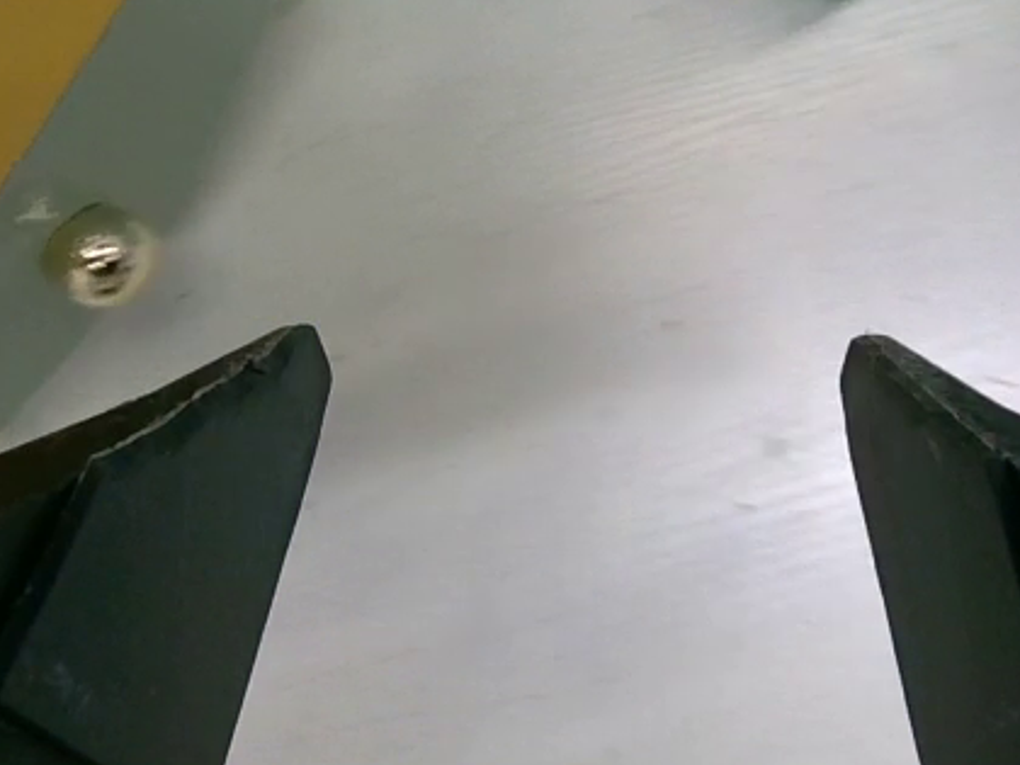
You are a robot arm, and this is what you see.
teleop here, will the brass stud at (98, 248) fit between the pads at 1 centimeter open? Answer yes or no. No
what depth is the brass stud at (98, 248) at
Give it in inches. 8.5 inches
